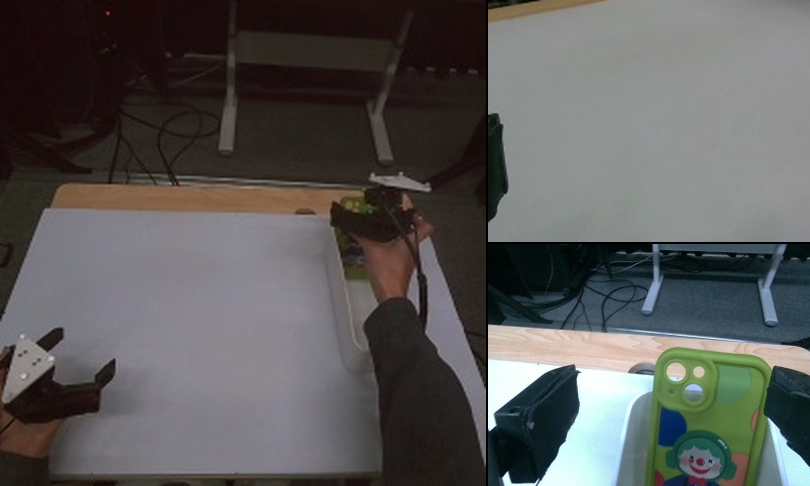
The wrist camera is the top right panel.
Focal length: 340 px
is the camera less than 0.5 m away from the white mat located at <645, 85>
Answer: yep
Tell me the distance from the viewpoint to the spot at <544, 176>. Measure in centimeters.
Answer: 20.8 cm
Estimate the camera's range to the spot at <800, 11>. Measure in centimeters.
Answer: 42.2 cm
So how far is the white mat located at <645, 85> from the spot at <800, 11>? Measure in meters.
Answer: 0.258 m
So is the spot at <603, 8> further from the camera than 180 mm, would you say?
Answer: yep
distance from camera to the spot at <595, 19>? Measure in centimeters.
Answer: 39.3 cm
